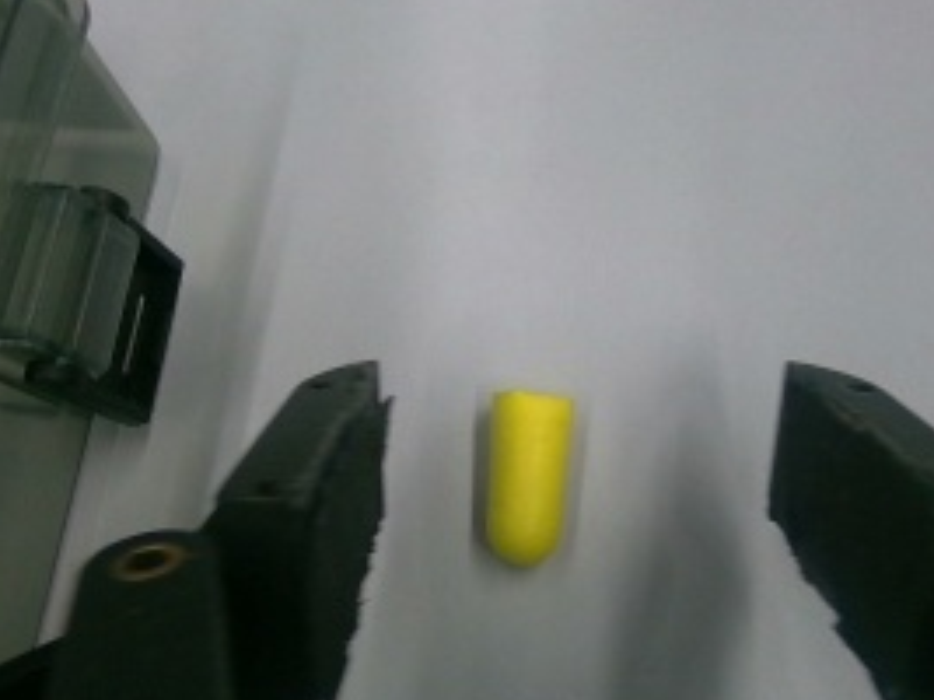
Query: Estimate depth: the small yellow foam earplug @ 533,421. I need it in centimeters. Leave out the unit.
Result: 10.6
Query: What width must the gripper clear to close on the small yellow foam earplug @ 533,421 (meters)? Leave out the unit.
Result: 0.010
